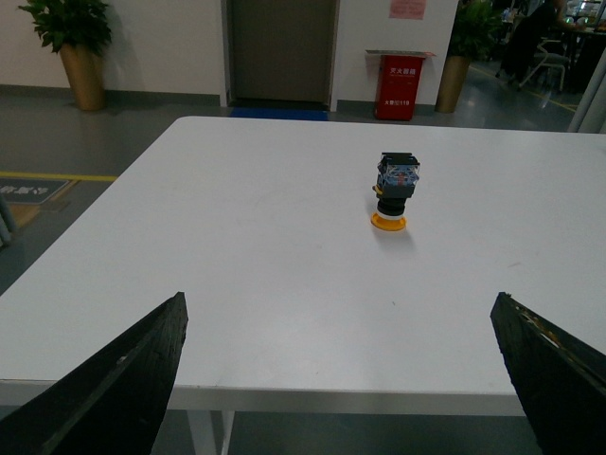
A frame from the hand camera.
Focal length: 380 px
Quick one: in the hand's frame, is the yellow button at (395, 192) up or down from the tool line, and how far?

Move 8.9cm down.

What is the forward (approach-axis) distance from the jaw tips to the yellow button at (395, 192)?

About 27.9cm along the axis.

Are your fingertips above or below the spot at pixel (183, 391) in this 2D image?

In the 2D image, the fingertips are above the spot at pixel (183, 391).

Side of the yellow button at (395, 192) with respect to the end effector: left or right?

It's right for the yellow button at (395, 192).

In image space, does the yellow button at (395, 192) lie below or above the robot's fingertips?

In the frame, the yellow button at (395, 192) is above the robot's fingertips.

